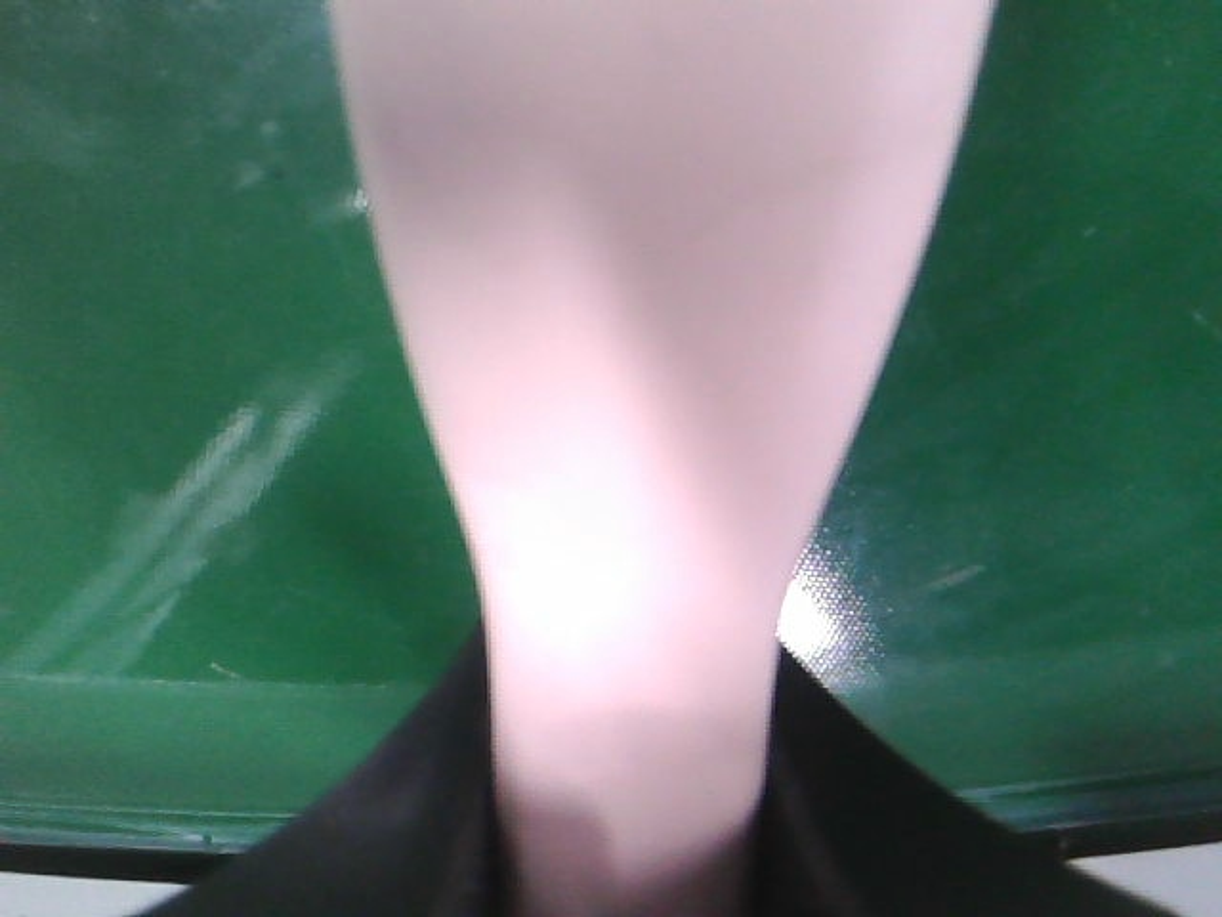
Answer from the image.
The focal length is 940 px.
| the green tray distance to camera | 6.3 inches |
